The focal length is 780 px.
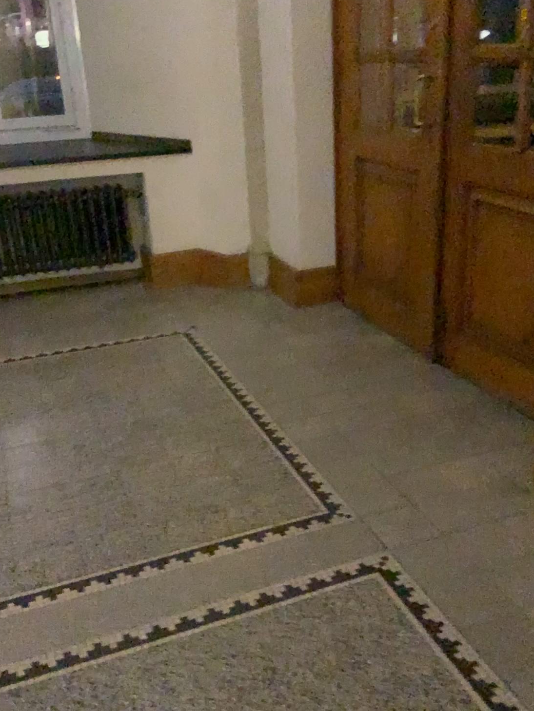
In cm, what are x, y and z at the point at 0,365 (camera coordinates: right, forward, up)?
(-138, 411, -5)

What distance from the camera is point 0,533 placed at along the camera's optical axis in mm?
2659

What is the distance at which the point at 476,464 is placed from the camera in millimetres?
2884

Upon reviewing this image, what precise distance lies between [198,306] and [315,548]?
2.62m

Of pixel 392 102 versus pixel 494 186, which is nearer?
pixel 494 186

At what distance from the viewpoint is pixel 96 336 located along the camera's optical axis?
176 inches

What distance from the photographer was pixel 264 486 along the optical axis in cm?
284

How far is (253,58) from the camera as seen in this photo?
4729mm

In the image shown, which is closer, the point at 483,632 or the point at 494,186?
the point at 483,632

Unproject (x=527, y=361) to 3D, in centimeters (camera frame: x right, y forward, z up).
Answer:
(107, 316, -3)

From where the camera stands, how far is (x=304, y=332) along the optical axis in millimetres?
4362

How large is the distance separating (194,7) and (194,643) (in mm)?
3902

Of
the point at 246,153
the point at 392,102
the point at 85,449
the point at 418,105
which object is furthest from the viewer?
the point at 246,153

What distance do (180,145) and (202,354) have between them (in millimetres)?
1634

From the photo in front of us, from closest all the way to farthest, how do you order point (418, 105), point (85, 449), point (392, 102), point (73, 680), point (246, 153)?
point (73, 680) < point (85, 449) < point (418, 105) < point (392, 102) < point (246, 153)

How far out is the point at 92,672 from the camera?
2.02 metres

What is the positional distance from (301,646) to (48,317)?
132 inches

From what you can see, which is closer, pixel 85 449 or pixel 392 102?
pixel 85 449

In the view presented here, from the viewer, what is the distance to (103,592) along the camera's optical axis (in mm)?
2318

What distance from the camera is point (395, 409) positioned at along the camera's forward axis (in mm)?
3364

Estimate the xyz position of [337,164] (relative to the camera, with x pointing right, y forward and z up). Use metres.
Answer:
(0.41, 4.51, 1.10)

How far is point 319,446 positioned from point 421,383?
0.77 metres

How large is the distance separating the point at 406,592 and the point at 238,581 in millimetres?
503
